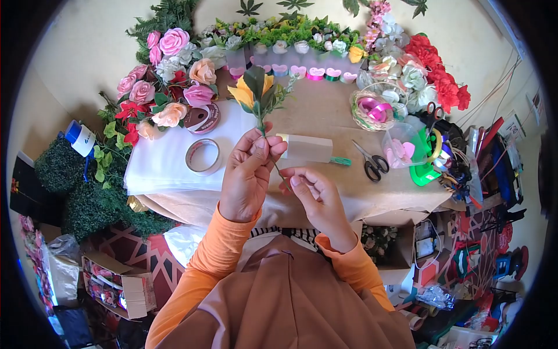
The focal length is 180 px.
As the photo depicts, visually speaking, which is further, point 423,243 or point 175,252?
point 423,243

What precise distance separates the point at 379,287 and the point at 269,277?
247mm

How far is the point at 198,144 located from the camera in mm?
380

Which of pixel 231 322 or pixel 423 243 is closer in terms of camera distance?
pixel 231 322

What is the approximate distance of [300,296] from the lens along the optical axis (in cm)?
22.6

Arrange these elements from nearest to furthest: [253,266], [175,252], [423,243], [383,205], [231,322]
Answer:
[231,322], [253,266], [383,205], [175,252], [423,243]

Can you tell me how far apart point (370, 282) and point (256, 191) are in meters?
0.30

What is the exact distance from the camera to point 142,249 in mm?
771

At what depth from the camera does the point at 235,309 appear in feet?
0.61

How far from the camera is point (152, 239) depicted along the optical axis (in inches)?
31.46

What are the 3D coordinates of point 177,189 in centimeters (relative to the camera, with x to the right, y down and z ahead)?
(-23.1, 3.4, 35.2)

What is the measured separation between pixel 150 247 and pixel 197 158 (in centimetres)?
85.6

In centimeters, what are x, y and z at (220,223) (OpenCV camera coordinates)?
(-8.7, 7.2, 24.2)

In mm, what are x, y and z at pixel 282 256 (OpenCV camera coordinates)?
(4, 159, 320)

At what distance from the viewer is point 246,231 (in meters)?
0.26

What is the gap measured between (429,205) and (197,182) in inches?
26.22

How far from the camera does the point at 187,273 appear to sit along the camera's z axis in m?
0.28

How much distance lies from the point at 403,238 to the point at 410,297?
497 mm

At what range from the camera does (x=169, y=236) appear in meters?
0.62

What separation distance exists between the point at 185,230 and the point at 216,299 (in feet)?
1.96

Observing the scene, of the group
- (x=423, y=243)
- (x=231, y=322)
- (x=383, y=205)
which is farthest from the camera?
(x=423, y=243)

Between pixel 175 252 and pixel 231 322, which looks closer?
pixel 231 322

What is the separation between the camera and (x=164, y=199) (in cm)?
43.1
